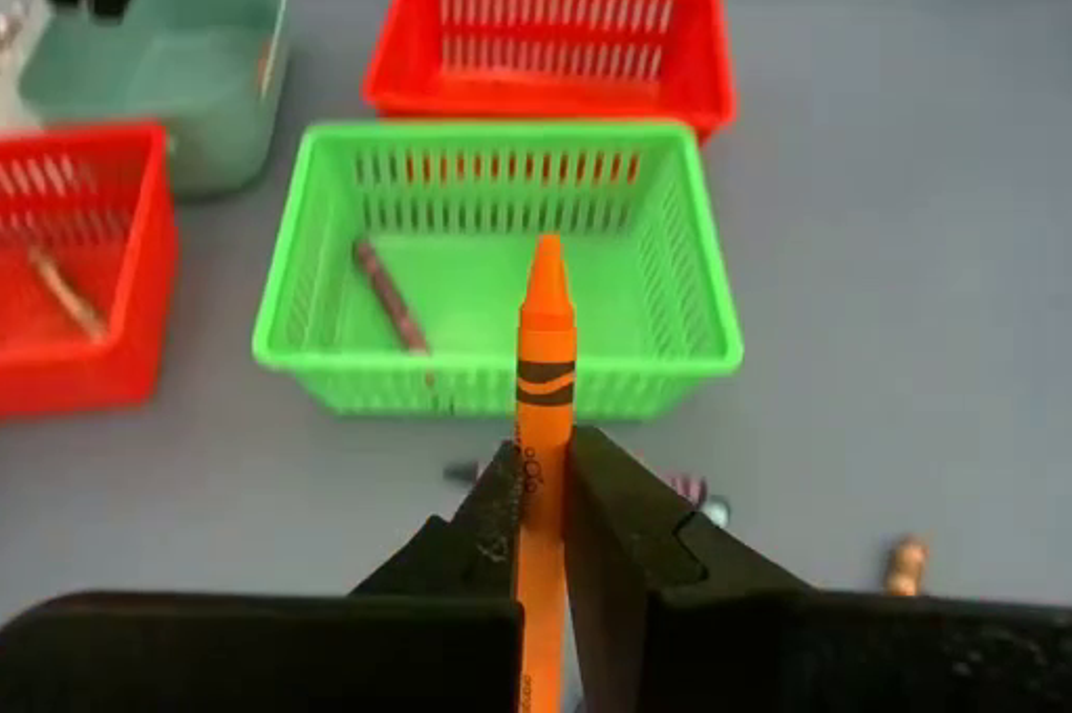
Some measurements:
**Determine whether the green basket at column 449, row 187 is narrower than 10 cm. Yes or no?**
No.

**How much distance separates the camera from the green basket at column 449, row 187?**
Roughly 28.6 cm.

**Estimate the distance from the camera to the orange crayon at column 548, row 334.**
Roughly 9.4 cm.

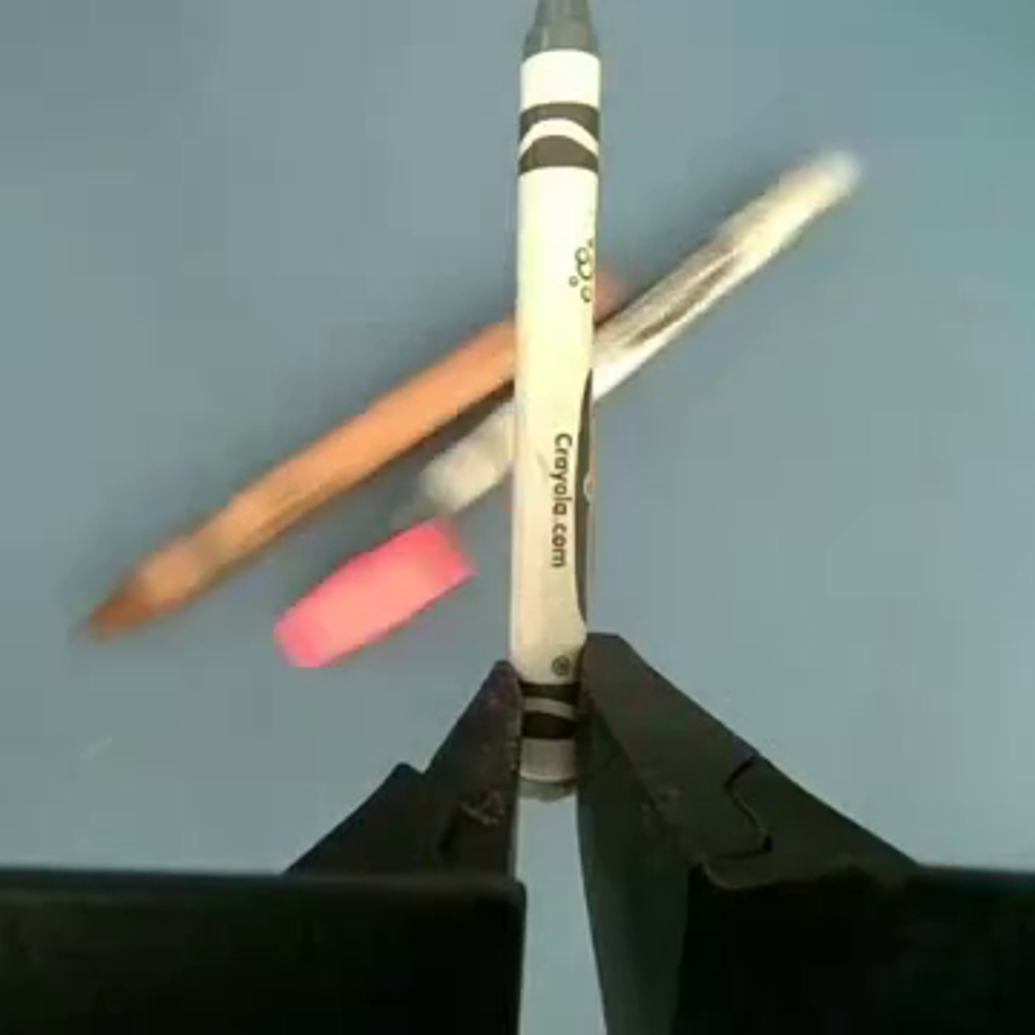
**How much distance separates the camera from the pink stub at column 395, row 579?**
Roughly 13.4 cm.

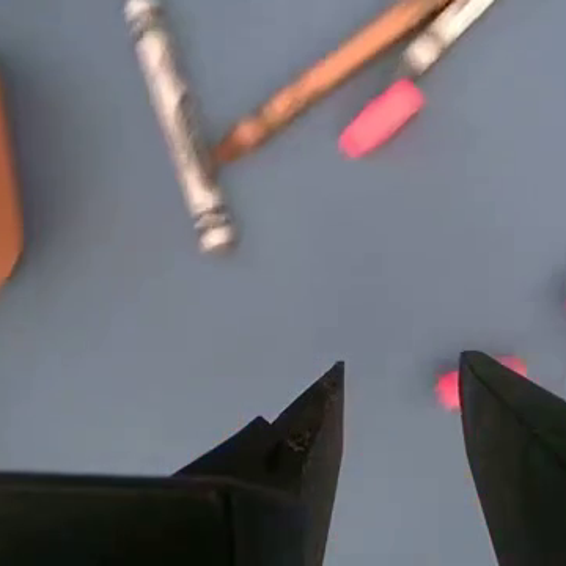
**How much distance separates the camera from the pink stub at column 392, row 109?**
Roughly 15.0 cm.

